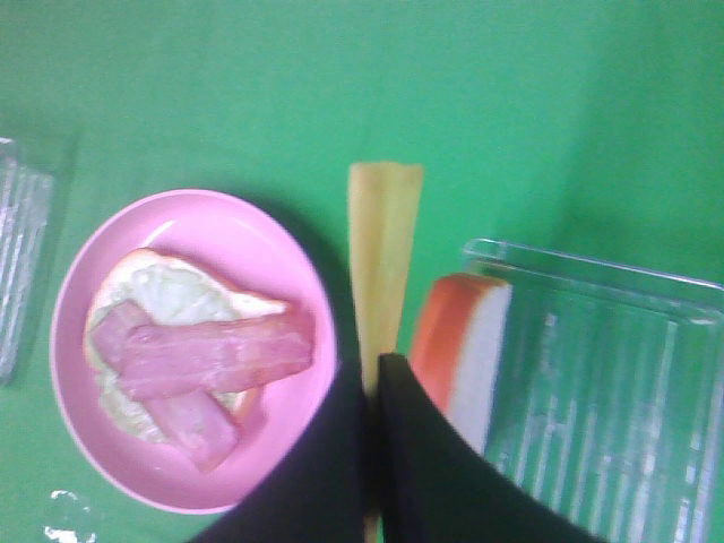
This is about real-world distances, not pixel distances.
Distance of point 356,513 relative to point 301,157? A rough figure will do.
34 cm

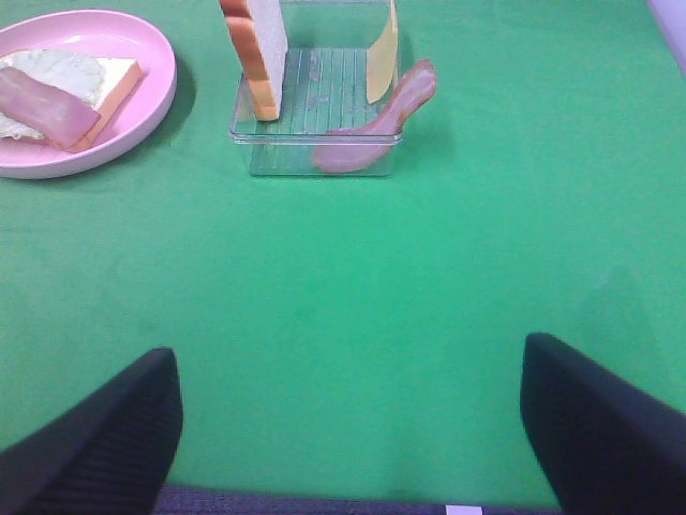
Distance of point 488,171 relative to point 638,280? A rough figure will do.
13 cm

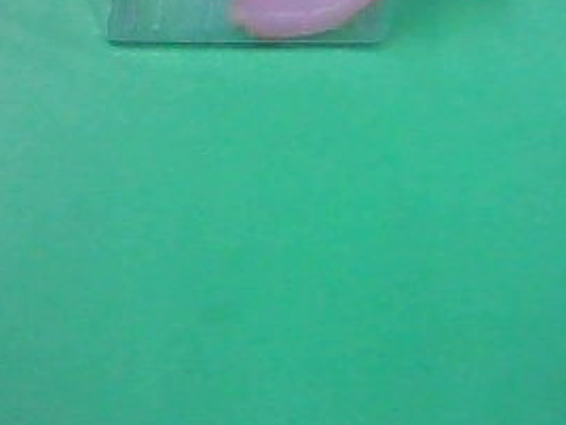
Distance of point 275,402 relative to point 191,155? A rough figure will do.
11 cm

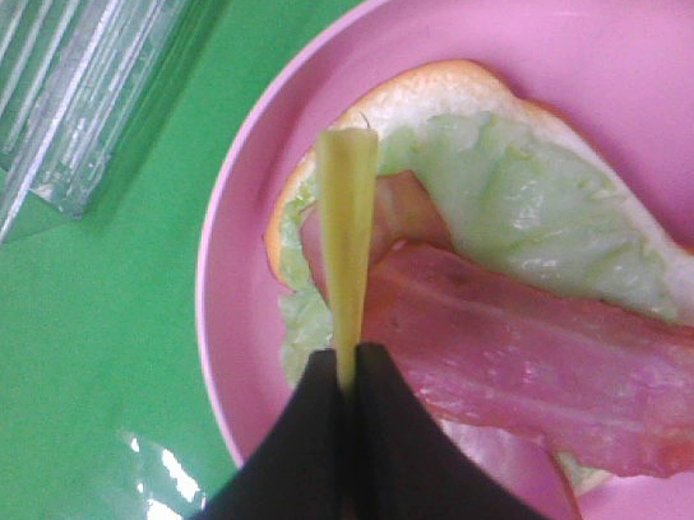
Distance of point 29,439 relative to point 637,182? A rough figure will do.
26 cm

